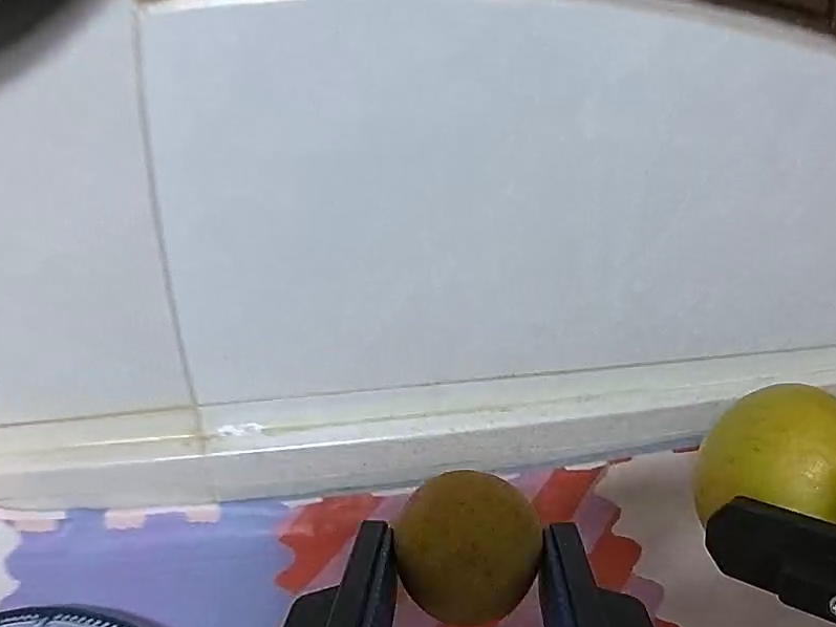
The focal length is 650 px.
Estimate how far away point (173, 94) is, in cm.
20.7
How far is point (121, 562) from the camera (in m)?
0.28
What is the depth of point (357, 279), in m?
0.28
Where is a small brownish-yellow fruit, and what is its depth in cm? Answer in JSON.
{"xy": [465, 542], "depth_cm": 10.6}
